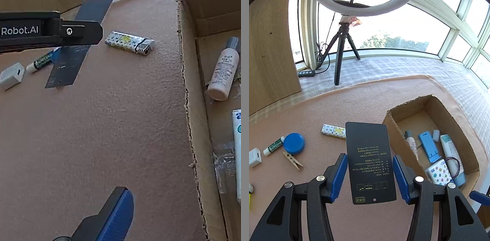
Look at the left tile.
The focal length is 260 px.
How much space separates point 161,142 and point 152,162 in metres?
0.022

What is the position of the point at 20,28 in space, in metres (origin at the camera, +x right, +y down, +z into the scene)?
(-0.058, -0.048, 0.133)

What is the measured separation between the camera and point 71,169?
29.6cm

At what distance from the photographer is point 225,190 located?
0.197m

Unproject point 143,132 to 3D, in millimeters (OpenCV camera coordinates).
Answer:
(24, 12, 273)

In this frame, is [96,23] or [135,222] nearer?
[96,23]

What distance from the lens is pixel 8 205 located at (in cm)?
32.1

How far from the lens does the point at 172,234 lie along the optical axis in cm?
20.6

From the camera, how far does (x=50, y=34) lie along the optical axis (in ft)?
0.496

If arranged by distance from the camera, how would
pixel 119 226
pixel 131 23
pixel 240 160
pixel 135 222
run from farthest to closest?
pixel 131 23 → pixel 135 222 → pixel 240 160 → pixel 119 226

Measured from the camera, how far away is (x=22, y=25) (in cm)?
13.3

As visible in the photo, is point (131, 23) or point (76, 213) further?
point (131, 23)

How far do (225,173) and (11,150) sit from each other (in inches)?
12.00

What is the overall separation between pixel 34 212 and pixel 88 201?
8.2 centimetres

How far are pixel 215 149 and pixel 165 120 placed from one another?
65 millimetres

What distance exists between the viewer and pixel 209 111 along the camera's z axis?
0.795 ft

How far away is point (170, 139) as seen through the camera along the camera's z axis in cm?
25.3

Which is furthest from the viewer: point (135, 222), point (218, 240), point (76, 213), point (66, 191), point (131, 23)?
point (131, 23)

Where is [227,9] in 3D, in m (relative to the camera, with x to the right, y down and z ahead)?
(0.115, -0.128, 0.265)

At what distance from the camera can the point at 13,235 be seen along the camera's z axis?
0.294m

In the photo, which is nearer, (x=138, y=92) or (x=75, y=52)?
(x=75, y=52)

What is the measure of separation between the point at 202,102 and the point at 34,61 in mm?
316

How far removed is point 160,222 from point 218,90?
12.9cm
